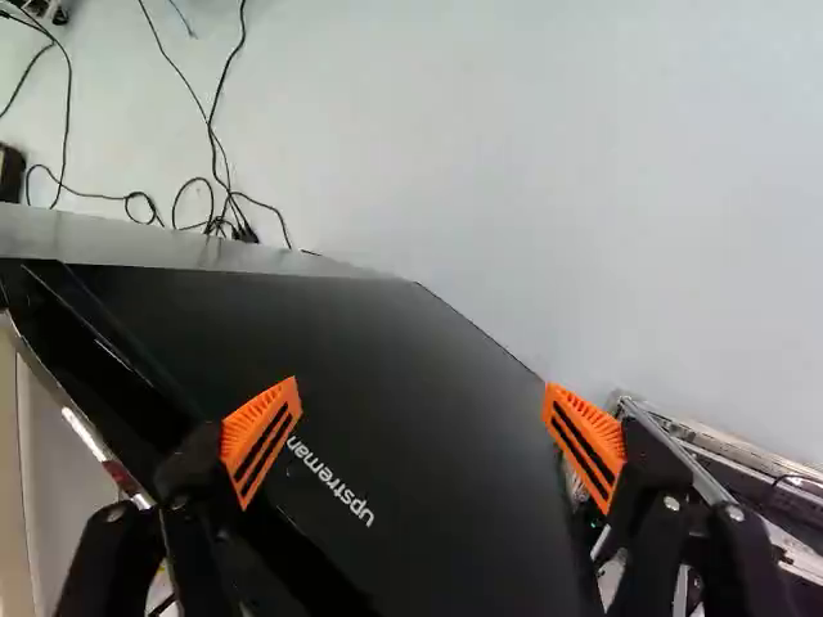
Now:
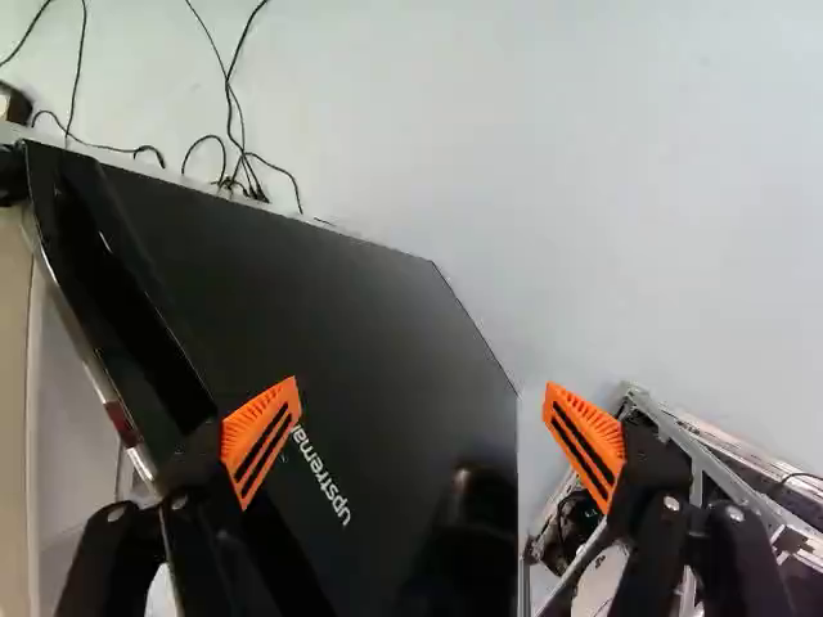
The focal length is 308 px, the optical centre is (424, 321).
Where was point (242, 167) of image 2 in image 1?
[229, 207]
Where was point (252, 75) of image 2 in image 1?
[231, 116]
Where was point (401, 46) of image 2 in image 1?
[371, 80]
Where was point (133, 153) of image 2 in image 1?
[124, 200]
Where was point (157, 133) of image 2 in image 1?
[146, 178]
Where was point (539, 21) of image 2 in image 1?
[500, 44]
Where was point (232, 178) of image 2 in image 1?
[220, 217]
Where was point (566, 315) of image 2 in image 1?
[554, 326]
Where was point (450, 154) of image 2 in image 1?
[427, 179]
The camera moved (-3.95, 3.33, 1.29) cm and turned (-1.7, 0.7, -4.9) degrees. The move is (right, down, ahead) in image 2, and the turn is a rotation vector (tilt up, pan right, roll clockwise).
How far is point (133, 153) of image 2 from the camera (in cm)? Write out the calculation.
Match in image 1: (124, 200)
Lens distortion: too large to triangulate
Estimated depth ≈ 123.1 cm
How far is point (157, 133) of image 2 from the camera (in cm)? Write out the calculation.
Match in image 1: (146, 178)
Lens distortion: small
Without the rotation = (146, 178) rotated by (1.7, -0.7, 4.9) degrees = (149, 141)
Shift in x = 149 − 157 = -8 px, too small to triangulate
Estimated depth ≈ 117.4 cm
